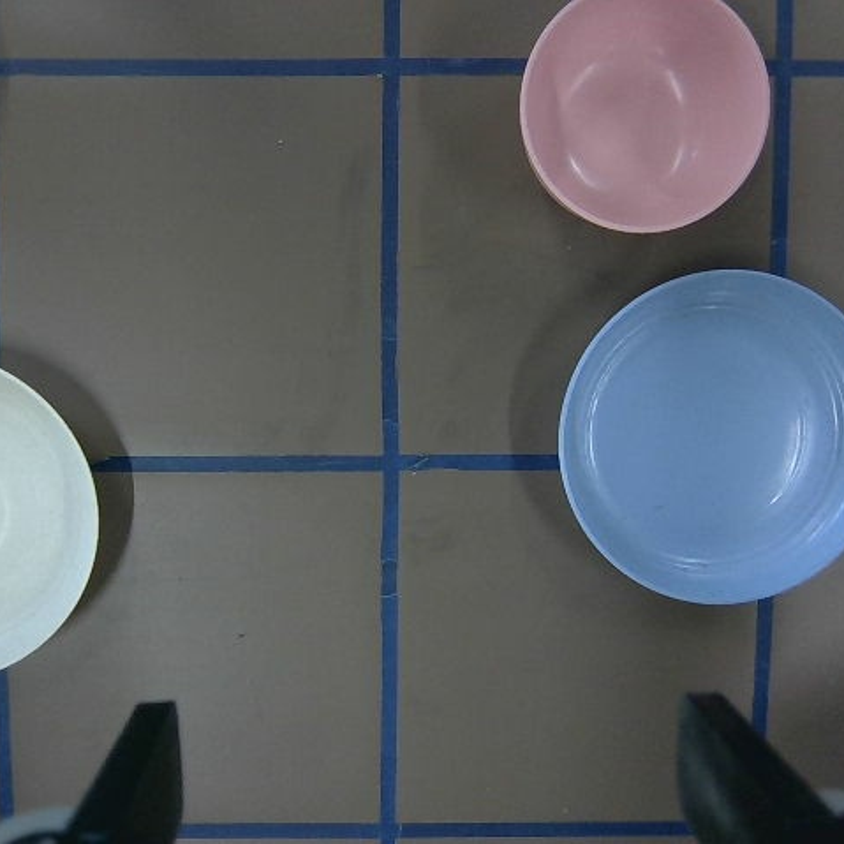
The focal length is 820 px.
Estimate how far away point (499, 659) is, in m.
0.52
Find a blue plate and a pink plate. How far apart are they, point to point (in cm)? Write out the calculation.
Blue plate: at (725, 425), depth ≈ 50.8 cm
Pink plate: at (647, 90), depth ≈ 48.7 cm
Gap in the image plane ≈ 20.7 cm
Depth gap = 50.8 - 48.7 = 2.1 cm
Distance = √(gap in the image plane² + depth gap²) = √(20.7² + 2.1²) = 20.8 cm
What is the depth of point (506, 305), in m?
0.51
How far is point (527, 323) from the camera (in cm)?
50.6
